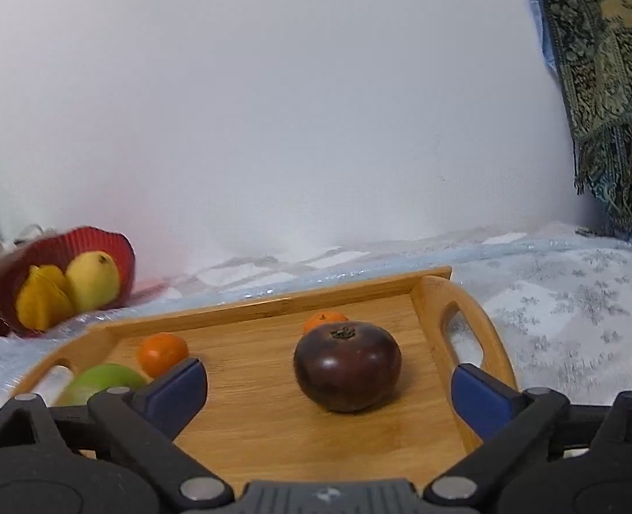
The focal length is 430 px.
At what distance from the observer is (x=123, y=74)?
643 mm

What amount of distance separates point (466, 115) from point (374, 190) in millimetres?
193

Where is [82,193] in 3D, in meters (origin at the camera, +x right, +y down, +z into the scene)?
(-0.436, -0.120, 0.715)

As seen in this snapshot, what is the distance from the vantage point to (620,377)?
222mm

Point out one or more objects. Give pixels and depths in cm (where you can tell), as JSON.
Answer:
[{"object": "wooden tray", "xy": [475, 315], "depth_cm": 26.7}, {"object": "red bowl", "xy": [110, 245]}, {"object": "dark purple fruit", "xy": [347, 368], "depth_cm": 23.6}, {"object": "green apple", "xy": [104, 381]}, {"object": "small orange", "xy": [325, 319]}]

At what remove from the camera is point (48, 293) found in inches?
17.31

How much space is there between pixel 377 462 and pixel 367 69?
57.2 cm

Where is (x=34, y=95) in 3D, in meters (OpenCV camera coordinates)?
(-0.547, -0.311, 0.661)

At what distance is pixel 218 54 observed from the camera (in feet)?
2.051

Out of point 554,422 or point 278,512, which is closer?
point 278,512

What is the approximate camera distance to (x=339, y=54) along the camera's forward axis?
61.3 centimetres

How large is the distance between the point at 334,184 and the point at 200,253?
0.260m

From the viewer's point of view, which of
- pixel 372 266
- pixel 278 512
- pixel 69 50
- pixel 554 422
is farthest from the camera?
pixel 69 50

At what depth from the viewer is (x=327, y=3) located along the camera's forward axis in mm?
587

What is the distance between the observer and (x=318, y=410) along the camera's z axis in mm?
260

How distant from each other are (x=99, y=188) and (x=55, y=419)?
73.5cm

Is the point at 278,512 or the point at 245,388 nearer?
the point at 278,512

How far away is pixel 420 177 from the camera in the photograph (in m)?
0.663
